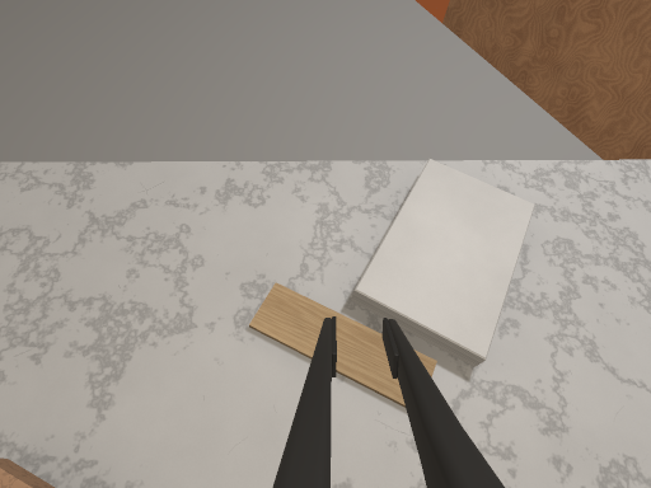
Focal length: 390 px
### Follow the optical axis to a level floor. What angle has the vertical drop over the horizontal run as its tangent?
Roughly 58 deg.

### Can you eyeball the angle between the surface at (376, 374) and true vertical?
Roughly 90 deg.

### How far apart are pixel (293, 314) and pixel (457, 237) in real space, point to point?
Roughly 11 cm.

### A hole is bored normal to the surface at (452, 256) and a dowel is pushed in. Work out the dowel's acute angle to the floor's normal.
Roughly 0 deg.

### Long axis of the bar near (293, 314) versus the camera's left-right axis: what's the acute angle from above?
Roughly 26 deg.

